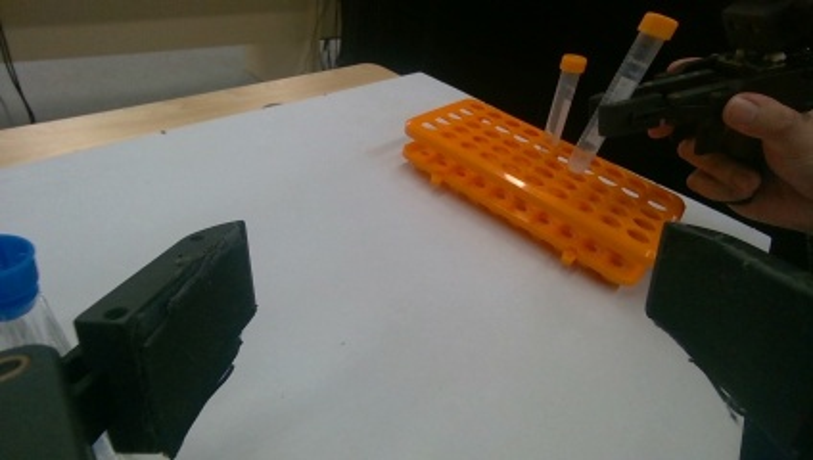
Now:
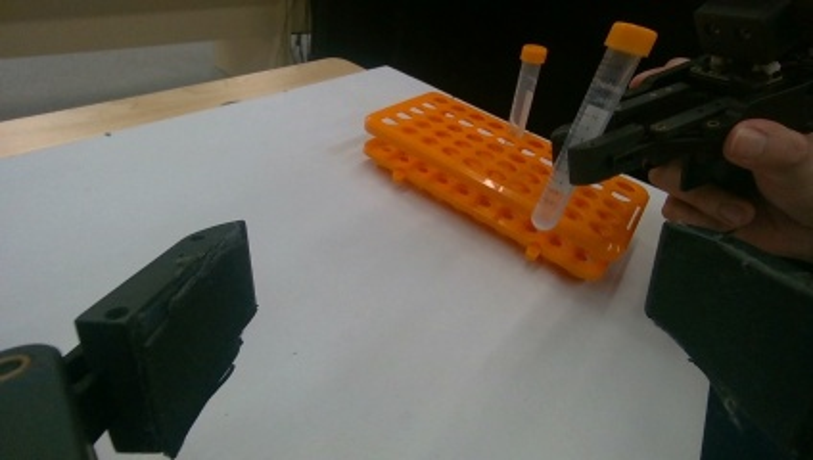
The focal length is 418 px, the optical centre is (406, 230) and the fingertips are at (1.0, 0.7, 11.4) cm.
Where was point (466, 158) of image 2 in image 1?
[504, 163]
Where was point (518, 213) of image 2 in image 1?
[554, 218]
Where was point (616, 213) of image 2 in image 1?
[653, 222]
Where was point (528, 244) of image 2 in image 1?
[564, 249]
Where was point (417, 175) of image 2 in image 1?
[455, 178]
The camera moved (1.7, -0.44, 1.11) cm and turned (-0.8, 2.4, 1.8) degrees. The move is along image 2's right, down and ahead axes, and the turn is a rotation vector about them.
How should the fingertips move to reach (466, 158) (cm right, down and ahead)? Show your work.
Same point in image 1: (504, 163)
Lens distortion: small
Without the rotation = (504, 163) rotated by (0.8, -2.4, -1.8) degrees = (484, 155)
Disparity in x = 484 - 466 = 18 px
Pixels from centre = 484 - 406 = 78 px
Depth = (focal length × move right - pixels from centre × move ahead) / disparity = (418 × 1.7 - 78 × 1.11) / 18 = (710.6 - 86.58) / 18 = 624.02 / 18 = 34.7 cm
Right of the camera = (x - centre x) × depth / focal length = (466 - 406) × 34.7 / 418 = 5.0 cm
Down from the camera = (y - centre y) × depth / focal length = (158 - 230) × 34.7 / 418 = -6.0 cm
From the fingertips = (right, down, depth) - fingertips = (5.0, -6.0, 34.7) - (1.0, 0.7, 11.4) = (4.0, -6.7, 23.3) cm
If I closed now, would that point be between the fingertips? no
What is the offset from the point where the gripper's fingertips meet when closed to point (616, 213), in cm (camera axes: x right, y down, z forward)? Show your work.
Same point in image 1: (653, 222)
Lens distortion: small
Without the rotation = (653, 222) rotated by (0.8, -2.4, -1.8) degrees = (630, 209)
Disparity in x = 630 - 616 = 14 px
Pixels from centre = 630 - 406 = 224 px
Depth = (focal length × move right - pixels from centre × move ahead) / disparity = (418 × 1.7 - 224 × 1.11) / 14 = (710.6 - 248.64) / 14 = 461.96 / 14 = 33.0 cm
Right of the camera = (x - centre x) × depth / focal length = (616 - 406) × 33.0 / 418 = 16.6 cm
Down from the camera = (y - centre y) × depth / focal length = (213 - 230) × 33.0 / 418 = -1.3 cm
From the fingertips = (right, down, depth) - fingertips = (16.6, -1.3, 33.0) - (1.0, 0.7, 11.4) = (15.6, -2.0, 21.6) cm
If I closed now, would that point be between the fingertips? no
